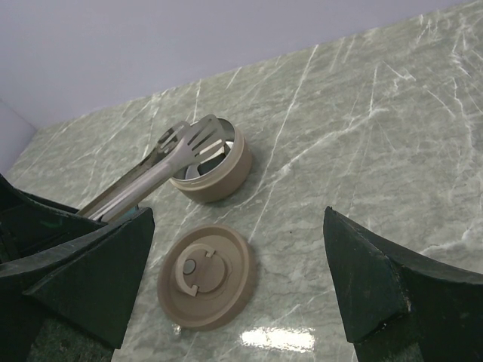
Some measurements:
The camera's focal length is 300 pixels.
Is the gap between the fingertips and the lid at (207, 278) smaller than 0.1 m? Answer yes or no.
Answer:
No
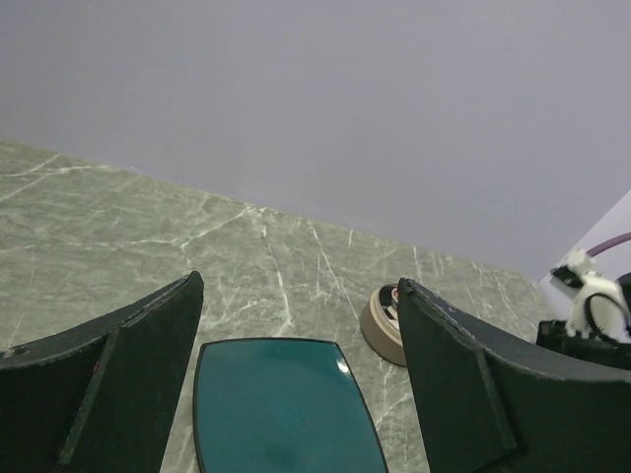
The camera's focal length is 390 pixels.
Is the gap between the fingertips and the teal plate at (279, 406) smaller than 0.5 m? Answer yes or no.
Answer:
Yes
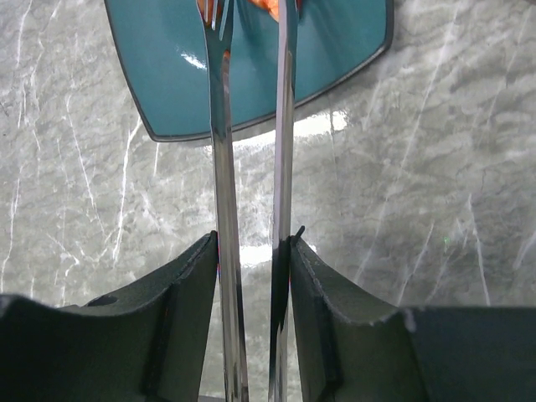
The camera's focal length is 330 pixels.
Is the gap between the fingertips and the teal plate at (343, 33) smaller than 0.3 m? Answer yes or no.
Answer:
Yes
